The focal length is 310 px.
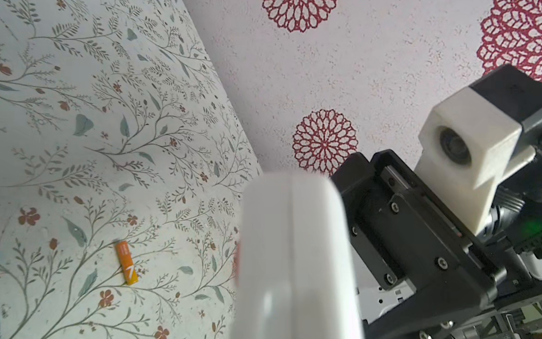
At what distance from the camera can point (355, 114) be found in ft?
2.516

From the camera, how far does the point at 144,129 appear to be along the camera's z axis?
46.6 cm

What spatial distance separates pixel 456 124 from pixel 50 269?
0.324 meters

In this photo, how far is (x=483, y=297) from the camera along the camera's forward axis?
14.8 centimetres

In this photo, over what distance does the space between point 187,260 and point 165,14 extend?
506mm

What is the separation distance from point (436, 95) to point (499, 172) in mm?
651

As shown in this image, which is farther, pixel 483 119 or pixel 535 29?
pixel 535 29

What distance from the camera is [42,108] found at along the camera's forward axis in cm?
34.1

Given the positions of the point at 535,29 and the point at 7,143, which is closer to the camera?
the point at 7,143

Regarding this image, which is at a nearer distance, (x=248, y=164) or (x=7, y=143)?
(x=7, y=143)

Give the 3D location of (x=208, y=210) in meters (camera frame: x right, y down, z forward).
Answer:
(-0.101, 0.062, 0.520)

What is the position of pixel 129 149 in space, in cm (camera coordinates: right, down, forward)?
(-18.2, -2.4, 42.5)

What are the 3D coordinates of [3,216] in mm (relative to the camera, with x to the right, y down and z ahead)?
(-213, 35, 272)

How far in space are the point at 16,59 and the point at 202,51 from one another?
468mm

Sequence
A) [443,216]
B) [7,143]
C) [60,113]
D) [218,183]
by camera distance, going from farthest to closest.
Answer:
[218,183]
[60,113]
[7,143]
[443,216]

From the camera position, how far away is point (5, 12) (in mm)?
351

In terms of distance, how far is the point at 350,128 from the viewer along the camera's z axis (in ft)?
2.548

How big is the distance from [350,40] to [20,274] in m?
0.722

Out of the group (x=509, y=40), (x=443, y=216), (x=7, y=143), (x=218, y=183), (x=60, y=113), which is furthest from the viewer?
(x=509, y=40)

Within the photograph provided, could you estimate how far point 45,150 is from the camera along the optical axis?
0.326 meters

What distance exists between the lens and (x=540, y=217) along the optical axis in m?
0.229

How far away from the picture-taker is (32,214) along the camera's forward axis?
291 mm

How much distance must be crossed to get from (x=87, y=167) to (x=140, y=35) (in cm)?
29.6
